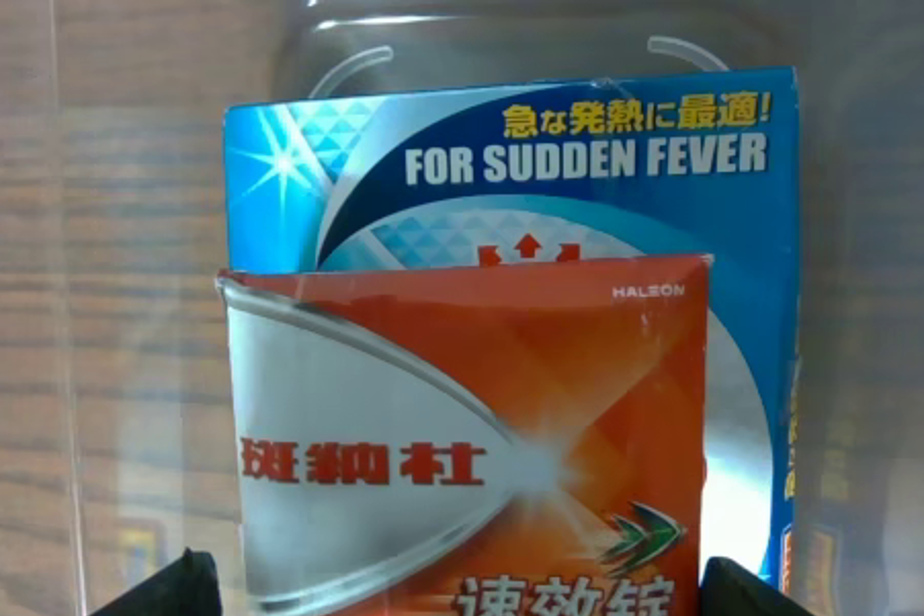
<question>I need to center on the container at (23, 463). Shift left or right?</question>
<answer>left</answer>
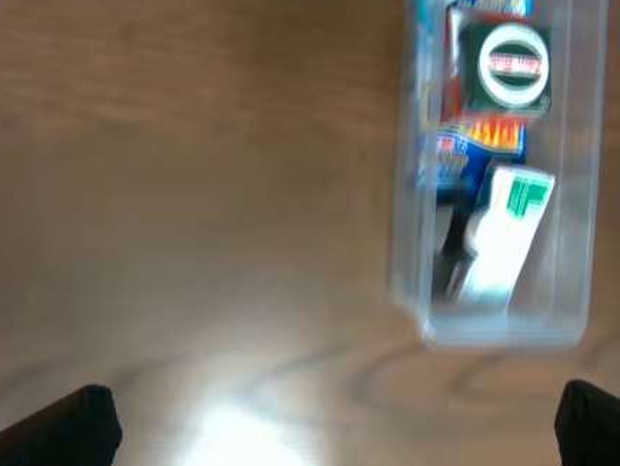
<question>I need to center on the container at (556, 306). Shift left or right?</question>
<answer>right</answer>
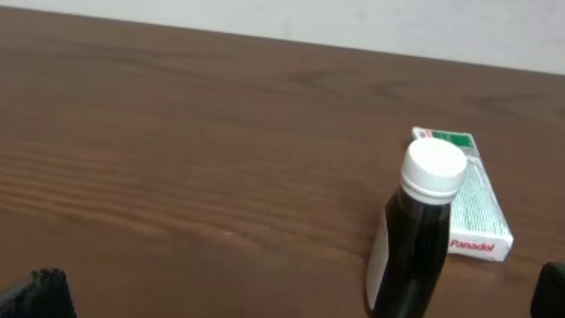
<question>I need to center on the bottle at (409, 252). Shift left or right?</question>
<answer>right</answer>
